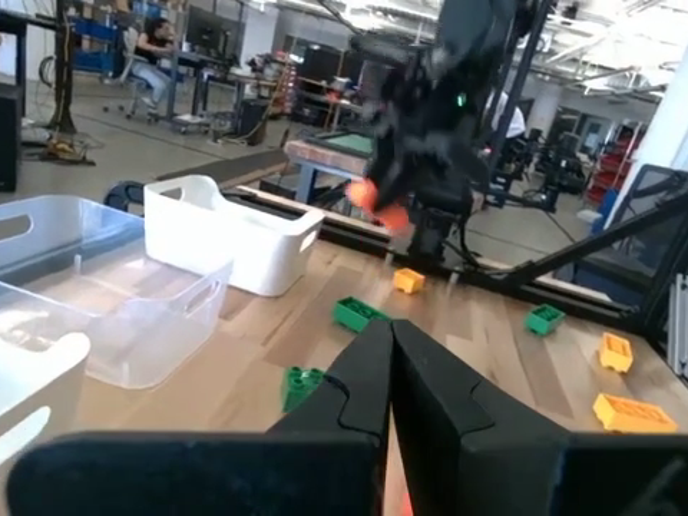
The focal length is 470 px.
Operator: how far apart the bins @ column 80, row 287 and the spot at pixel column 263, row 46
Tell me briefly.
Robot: Close to 15.4 feet.
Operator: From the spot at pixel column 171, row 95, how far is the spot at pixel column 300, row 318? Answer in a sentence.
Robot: They're about 16.3 feet apart.
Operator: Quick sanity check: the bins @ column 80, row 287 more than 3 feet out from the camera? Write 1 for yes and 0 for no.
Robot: 0
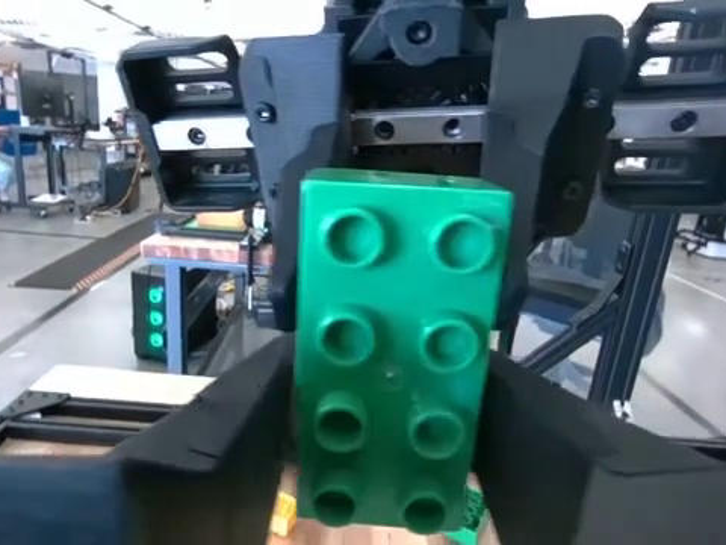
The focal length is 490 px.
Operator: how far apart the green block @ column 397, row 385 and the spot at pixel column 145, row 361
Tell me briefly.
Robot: Close to 8.9 feet.
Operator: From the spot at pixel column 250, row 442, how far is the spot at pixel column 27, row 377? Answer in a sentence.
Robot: They're about 9.1 feet apart.
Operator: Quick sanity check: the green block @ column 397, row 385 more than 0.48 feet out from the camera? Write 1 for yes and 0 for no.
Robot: 0
